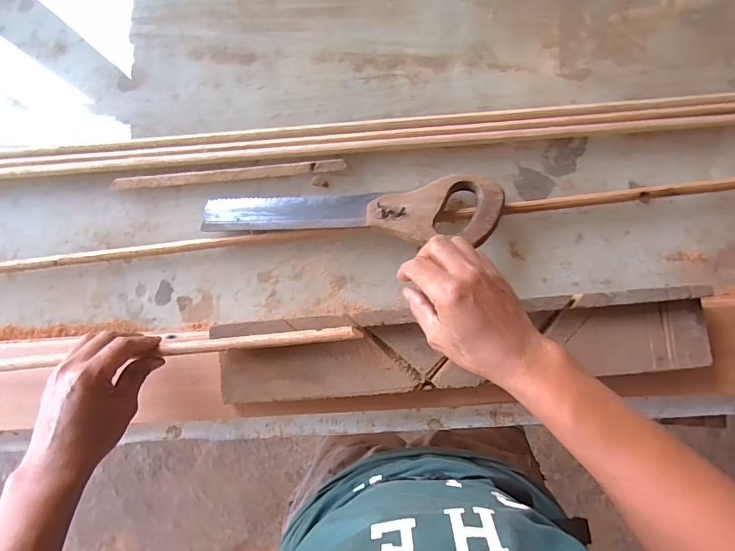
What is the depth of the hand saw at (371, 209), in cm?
50.7
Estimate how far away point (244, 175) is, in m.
0.519
